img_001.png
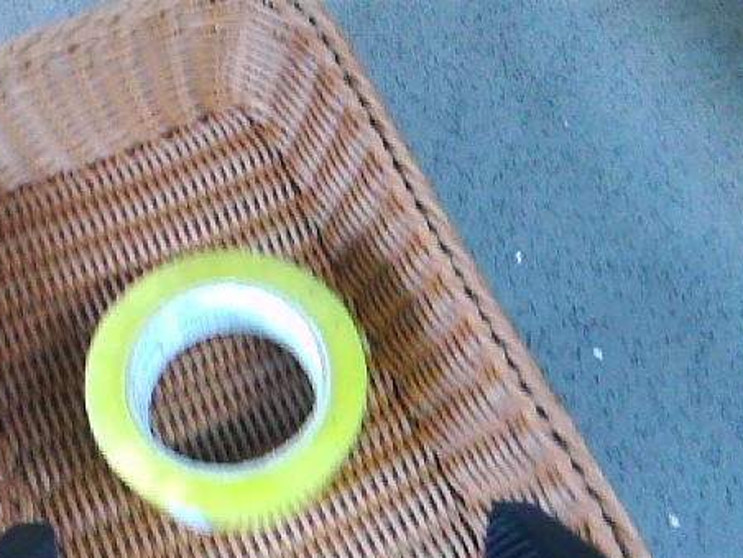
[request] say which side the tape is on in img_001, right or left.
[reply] Left
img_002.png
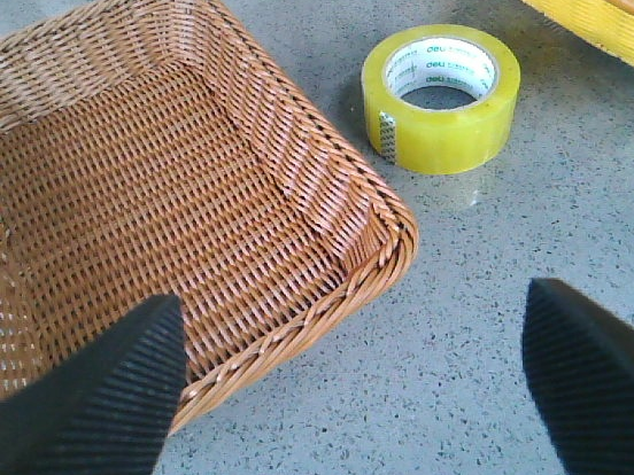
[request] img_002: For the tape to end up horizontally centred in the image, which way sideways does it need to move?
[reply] Left
